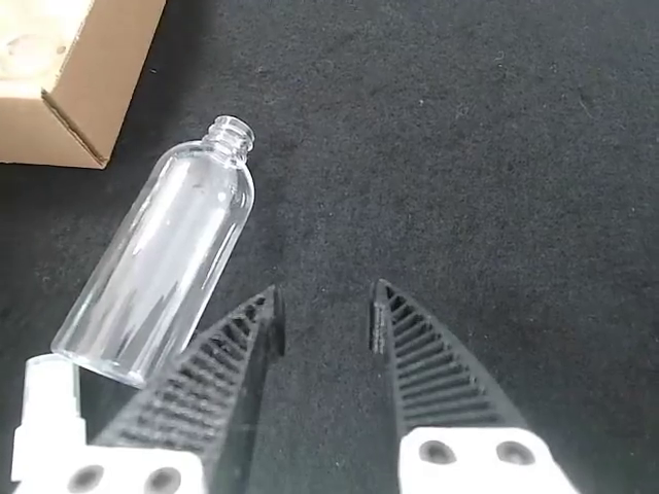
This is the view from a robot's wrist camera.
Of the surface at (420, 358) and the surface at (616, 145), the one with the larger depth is the surface at (616, 145).
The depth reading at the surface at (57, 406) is 168 mm.
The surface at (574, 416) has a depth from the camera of 162 mm.
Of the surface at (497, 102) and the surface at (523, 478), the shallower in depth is the surface at (523, 478).
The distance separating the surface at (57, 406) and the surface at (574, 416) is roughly 183 mm.
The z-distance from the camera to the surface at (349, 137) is 215 mm.
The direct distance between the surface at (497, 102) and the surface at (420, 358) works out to 151 mm.
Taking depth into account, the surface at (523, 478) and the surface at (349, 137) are 164 mm apart.
